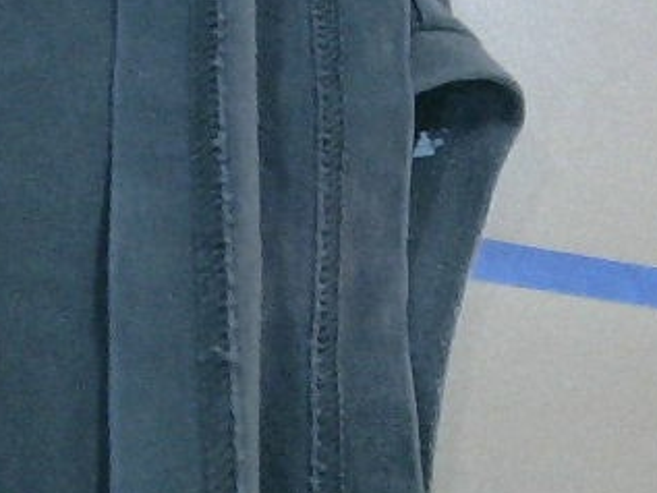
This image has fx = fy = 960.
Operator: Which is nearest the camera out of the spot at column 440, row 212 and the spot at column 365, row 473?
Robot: the spot at column 365, row 473
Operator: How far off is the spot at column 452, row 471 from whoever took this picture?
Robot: roughly 19.8 cm
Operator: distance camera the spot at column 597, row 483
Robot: roughly 20.7 cm
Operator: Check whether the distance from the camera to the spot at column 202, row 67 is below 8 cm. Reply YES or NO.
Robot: NO
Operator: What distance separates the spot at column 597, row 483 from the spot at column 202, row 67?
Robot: roughly 12.2 cm
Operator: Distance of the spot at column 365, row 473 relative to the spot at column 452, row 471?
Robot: roughly 2.7 cm
